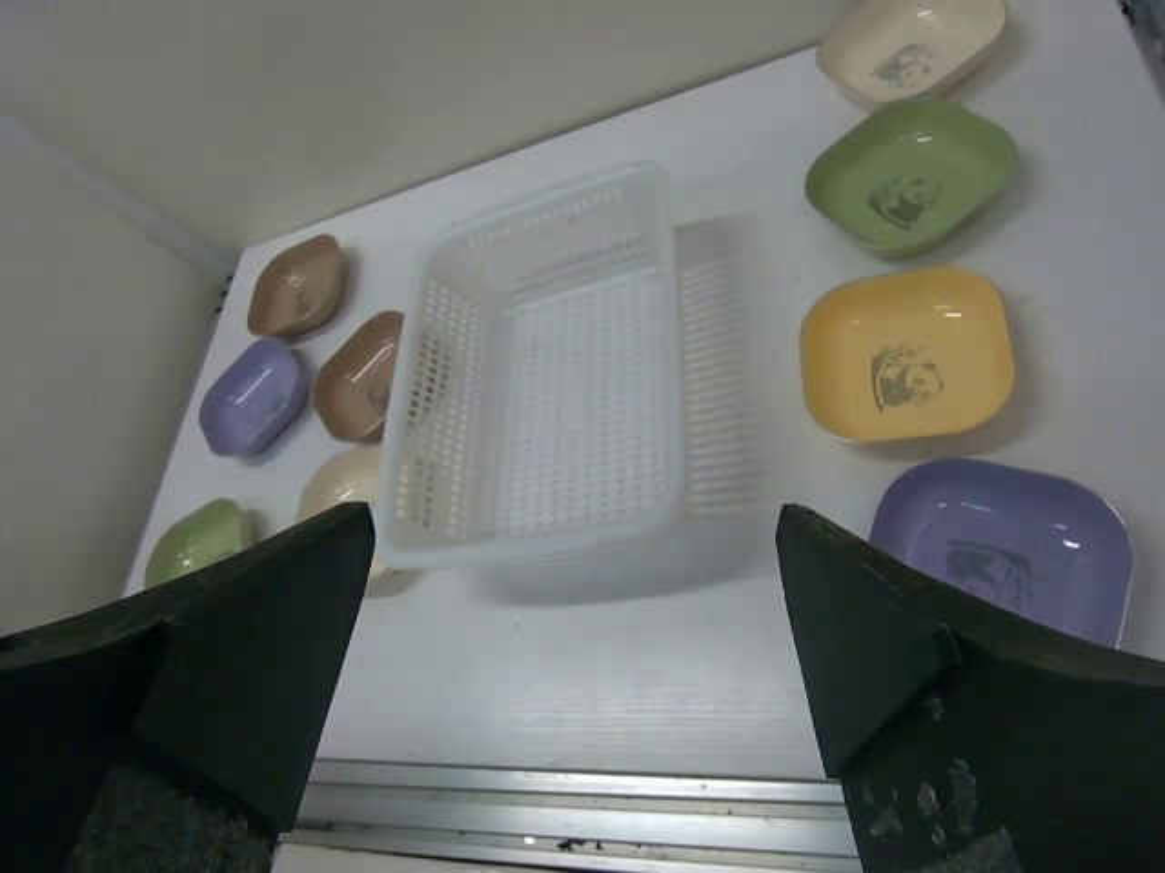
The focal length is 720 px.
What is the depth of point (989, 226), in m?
0.57
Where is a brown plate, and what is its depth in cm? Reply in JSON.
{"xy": [297, 299], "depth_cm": 95.5}
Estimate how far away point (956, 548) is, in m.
0.48
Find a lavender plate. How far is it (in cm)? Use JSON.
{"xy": [1022, 537], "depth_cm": 46.6}
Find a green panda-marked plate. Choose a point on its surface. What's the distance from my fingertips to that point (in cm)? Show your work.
Where the fingertips would meet: pixel (570, 523), depth ≈ 14.9 cm
Green panda-marked plate: pixel (912, 173), depth ≈ 62.1 cm
Ahead = object depth - fingertip depth = 62.1 - 14.9 = 47.2 cm
Right of the fingertips ≈ 28.1 cm
Down from the fingertips ≈ -24.5 cm
Distance = √(ahead² + right² + down²) = √(47.2² + 28.1² + (-24.5)²) = 60.1 cm
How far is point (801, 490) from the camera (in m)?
0.54
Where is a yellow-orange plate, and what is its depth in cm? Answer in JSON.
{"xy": [907, 359], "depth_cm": 55.1}
